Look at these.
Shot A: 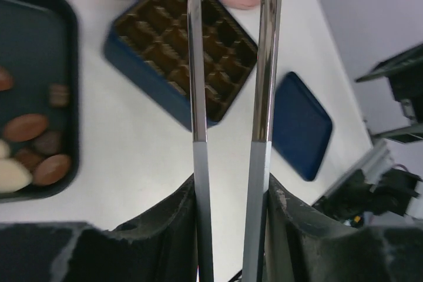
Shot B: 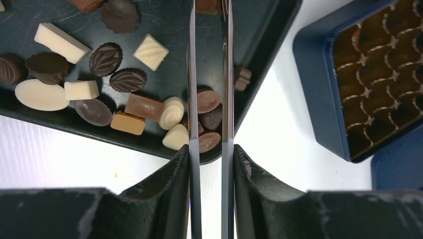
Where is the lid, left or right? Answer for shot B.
right
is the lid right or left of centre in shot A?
right
